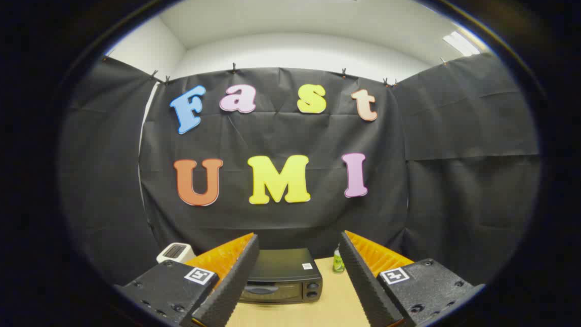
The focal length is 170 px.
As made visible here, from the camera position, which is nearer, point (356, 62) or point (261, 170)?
point (261, 170)

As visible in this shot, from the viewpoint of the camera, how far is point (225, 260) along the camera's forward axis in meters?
0.089

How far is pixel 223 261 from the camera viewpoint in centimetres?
8.7

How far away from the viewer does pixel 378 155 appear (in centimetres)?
102.7

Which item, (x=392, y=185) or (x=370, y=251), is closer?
(x=370, y=251)

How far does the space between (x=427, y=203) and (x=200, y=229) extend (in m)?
1.429

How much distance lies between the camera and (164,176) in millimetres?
824

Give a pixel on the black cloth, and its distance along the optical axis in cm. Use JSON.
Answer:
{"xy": [277, 139], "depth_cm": 99.4}

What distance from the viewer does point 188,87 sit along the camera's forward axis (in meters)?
0.975

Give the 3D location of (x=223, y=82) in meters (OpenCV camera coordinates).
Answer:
(-0.498, -0.697, 1.021)

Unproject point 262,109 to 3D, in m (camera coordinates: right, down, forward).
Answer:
(-0.185, -0.403, 1.017)

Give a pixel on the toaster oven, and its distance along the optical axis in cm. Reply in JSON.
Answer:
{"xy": [282, 278], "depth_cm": 38.5}

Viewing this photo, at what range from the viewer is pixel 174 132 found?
89.5 cm

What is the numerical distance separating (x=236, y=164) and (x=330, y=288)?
0.867 m

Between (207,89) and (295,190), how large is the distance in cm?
102.9

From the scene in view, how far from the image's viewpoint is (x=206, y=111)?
0.958m

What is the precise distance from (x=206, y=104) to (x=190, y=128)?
0.728 feet

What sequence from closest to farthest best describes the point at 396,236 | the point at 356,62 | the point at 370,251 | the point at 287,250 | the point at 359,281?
the point at 359,281 < the point at 370,251 < the point at 287,250 < the point at 396,236 < the point at 356,62

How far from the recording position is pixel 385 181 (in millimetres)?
991
